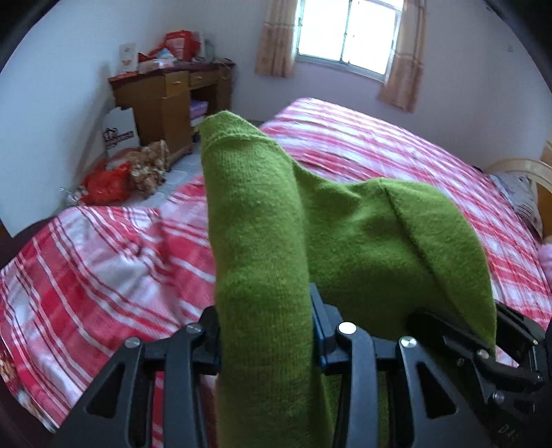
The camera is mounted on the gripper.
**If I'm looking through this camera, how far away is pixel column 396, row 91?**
55.4 in.

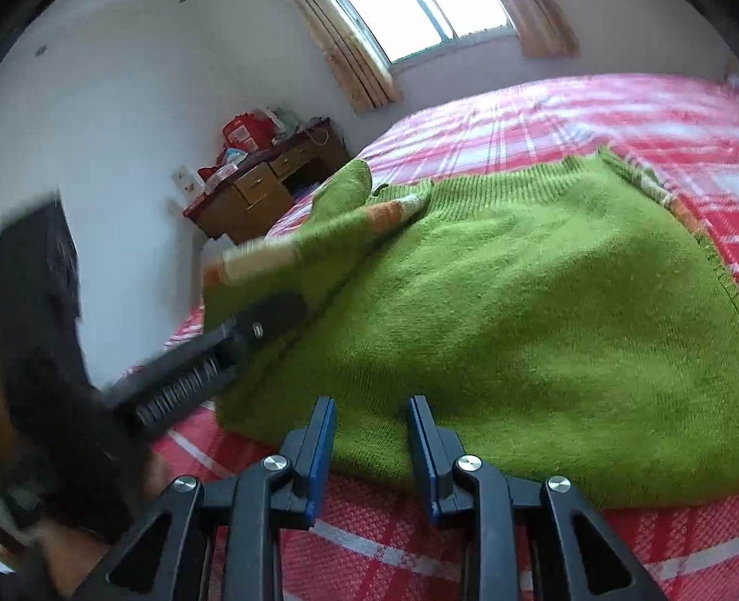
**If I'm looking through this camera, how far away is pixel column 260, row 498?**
2.3 in.

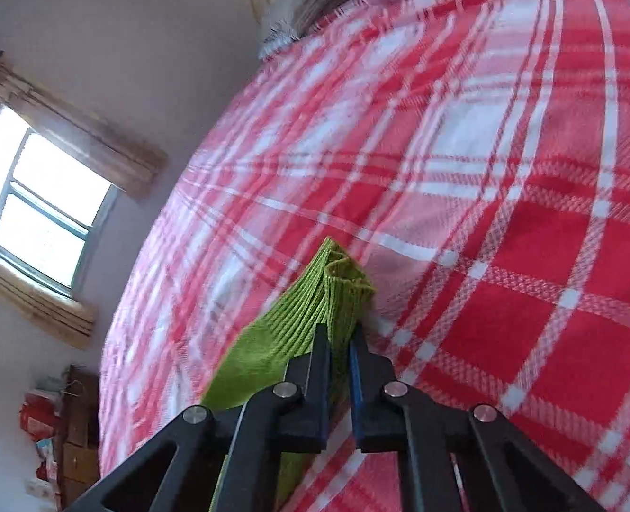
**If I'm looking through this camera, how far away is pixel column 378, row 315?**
5.8 in.

